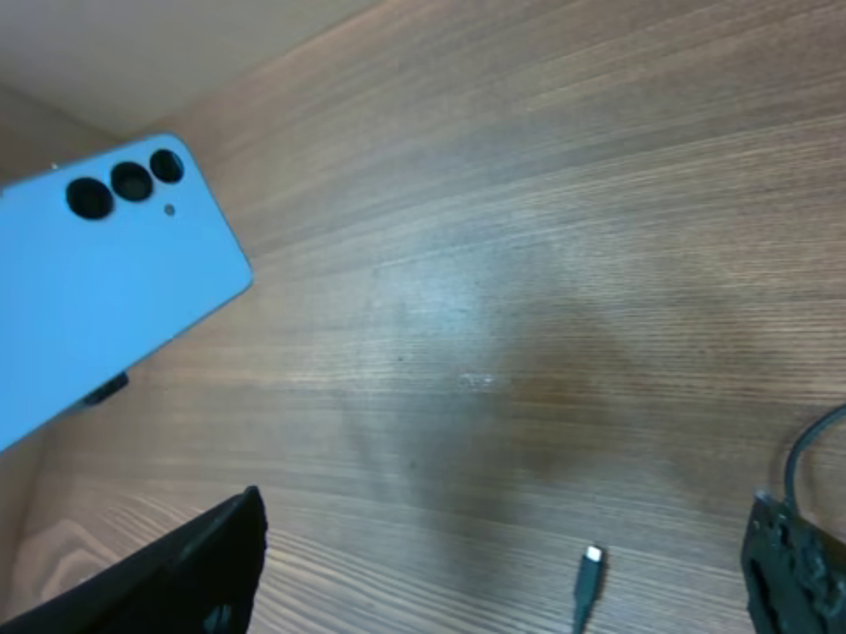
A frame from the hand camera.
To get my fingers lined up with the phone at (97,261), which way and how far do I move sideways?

14 centimetres left

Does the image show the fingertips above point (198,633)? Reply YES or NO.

YES

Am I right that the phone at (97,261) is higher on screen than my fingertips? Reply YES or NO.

YES

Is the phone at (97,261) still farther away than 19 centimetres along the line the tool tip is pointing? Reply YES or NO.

NO

